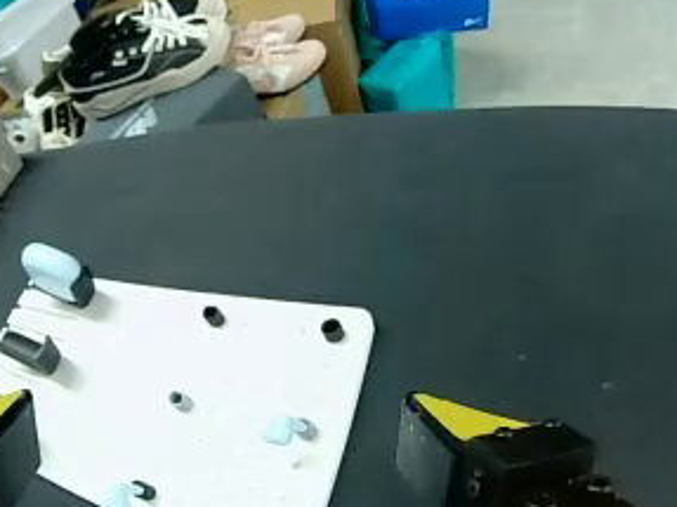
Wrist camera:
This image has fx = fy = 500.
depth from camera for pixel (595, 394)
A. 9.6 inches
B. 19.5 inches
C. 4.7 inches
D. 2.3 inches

A.

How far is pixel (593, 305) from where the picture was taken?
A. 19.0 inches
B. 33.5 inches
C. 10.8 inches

C.

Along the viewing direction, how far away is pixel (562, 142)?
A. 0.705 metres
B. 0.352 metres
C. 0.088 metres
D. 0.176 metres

B.

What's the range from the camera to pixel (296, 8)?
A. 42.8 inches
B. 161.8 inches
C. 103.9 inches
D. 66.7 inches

A.

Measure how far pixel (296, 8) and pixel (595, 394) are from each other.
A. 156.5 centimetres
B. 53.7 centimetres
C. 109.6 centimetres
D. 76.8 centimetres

C.

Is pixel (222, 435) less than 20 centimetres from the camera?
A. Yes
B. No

B.

